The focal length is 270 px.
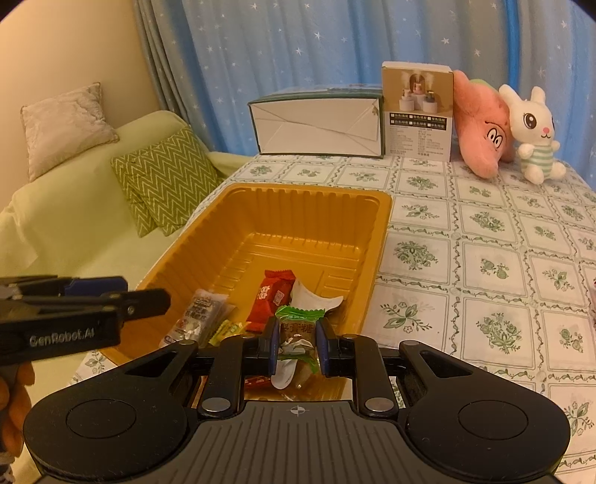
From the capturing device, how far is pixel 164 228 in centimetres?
105.1

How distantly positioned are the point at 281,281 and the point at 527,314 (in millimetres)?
262

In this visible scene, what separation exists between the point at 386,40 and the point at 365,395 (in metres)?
0.874

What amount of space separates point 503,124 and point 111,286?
0.619m

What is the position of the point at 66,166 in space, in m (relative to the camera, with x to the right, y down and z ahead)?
(-0.964, -0.384, 0.820)

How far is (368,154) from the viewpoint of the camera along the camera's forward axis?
50.2 centimetres

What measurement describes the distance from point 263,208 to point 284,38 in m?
0.773

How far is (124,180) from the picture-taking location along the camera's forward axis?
3.238 ft

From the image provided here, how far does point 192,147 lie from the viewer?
1090mm

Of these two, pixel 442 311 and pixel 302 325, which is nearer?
pixel 302 325

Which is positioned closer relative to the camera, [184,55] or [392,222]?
[392,222]

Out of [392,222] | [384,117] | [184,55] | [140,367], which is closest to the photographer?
[140,367]

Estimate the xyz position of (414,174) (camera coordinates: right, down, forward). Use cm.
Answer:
(20.4, -14.5, 43.8)

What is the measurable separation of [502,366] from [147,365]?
26.5 centimetres

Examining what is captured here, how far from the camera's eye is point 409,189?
0.404m

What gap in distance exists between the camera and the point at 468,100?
1.235ft

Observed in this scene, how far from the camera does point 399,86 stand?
40.6cm

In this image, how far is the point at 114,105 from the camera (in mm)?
1055

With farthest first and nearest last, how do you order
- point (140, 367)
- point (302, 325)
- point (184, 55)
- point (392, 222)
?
point (184, 55)
point (392, 222)
point (302, 325)
point (140, 367)

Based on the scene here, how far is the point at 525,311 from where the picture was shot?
21.6cm

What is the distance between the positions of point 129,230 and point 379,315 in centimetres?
121.6

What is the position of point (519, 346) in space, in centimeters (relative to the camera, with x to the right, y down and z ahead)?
(21.2, 8.4, 19.2)

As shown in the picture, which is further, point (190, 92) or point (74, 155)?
point (190, 92)
